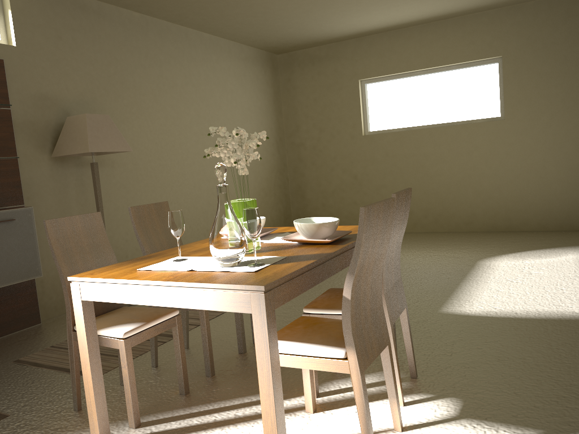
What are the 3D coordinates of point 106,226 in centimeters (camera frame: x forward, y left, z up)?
(508, 185, -9)

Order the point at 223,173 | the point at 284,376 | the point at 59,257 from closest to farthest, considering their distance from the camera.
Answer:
the point at 223,173
the point at 59,257
the point at 284,376

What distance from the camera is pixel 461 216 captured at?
284 inches

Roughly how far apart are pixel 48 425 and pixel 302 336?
1.45 metres

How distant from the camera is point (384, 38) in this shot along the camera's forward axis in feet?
24.3

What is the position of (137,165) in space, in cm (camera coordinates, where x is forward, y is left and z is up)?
(547, 166, 56)

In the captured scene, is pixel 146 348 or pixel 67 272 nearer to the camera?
pixel 67 272

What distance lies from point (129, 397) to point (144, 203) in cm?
342

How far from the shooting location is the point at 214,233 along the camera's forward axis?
79.4 inches

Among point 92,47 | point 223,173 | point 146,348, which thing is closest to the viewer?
point 223,173

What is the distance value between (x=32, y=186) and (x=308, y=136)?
4.70 m

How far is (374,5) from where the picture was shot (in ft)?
19.8

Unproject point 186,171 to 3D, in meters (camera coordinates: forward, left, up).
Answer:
(6.17, 1.27, 0.56)

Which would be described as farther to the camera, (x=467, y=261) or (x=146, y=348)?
(x=467, y=261)

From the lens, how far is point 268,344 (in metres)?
1.72

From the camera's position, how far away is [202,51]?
6519mm

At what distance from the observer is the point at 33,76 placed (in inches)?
174

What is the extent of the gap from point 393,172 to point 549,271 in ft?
10.8

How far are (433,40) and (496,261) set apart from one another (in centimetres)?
350

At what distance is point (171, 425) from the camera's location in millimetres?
2396

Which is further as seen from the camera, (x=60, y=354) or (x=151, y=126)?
(x=151, y=126)

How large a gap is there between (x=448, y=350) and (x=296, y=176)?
565cm

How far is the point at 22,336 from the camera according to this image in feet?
13.3
